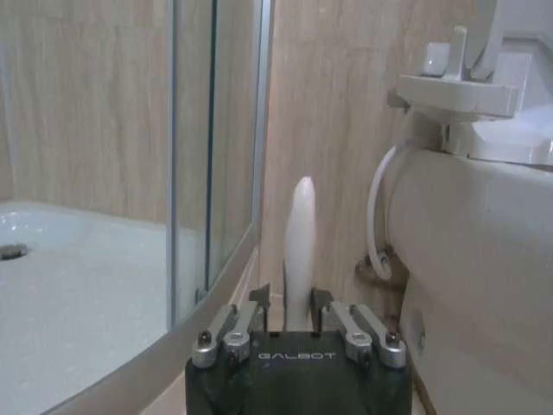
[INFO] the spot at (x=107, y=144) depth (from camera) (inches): 36
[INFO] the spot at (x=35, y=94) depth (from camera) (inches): 36
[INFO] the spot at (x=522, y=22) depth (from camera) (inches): 17
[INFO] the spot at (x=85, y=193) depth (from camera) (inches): 37
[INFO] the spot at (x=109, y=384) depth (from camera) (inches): 13
